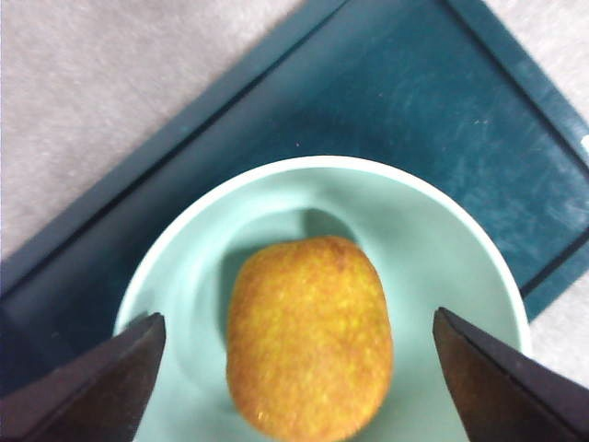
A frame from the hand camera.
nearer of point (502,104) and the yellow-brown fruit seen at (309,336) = the yellow-brown fruit seen at (309,336)
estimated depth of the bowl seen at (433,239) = 14.7 cm
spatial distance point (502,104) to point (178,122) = 13.8 cm
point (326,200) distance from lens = 16.7 cm
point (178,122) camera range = 17.5 cm
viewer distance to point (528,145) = 18.0 cm
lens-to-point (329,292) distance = 13.5 cm
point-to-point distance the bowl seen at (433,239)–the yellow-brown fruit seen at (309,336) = 5.6 cm
